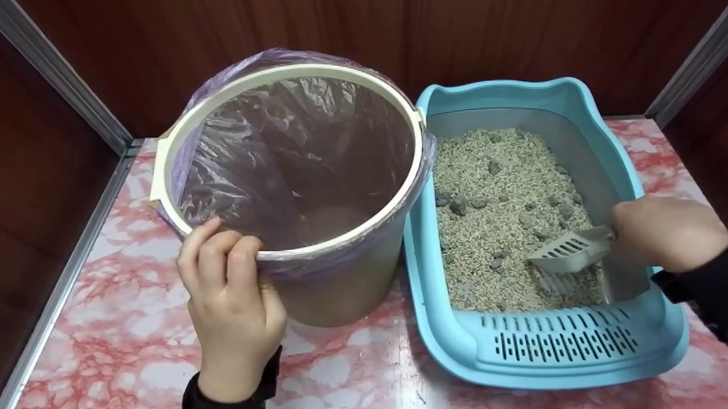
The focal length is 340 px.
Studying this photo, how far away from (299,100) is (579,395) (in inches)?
20.81

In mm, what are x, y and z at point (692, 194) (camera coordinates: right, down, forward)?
(596, -18, 604)

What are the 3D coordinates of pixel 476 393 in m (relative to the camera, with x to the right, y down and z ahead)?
(0.151, 0.254, 0.448)

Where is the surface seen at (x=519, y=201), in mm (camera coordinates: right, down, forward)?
(263, -5, 572)

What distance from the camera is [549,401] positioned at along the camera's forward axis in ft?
1.43

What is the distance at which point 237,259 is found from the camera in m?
0.26

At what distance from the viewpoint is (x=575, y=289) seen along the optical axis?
513 millimetres

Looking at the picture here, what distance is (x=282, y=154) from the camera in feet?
1.57

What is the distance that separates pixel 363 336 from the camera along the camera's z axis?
1.640ft

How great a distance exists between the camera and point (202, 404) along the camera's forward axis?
276 mm

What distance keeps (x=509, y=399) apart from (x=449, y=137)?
0.46 m

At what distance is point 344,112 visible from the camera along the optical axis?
0.42 meters

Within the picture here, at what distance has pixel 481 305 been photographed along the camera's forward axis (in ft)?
1.67

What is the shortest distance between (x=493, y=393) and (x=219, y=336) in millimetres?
369

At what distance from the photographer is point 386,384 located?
46.2 cm

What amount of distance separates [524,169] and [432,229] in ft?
0.96

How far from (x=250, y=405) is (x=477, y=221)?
42.1cm
